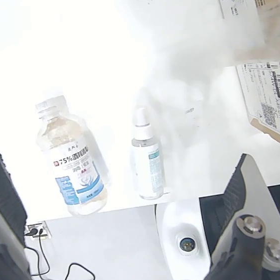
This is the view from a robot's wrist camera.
grip width for the small white spray bottle at (149, 164): 3.9 cm.
direct distance the blue label at (72, 164)–the small white spray bottle at (149, 164): 11.0 cm.
the small white spray bottle at (149, 164) longest dimension: 13.8 cm.
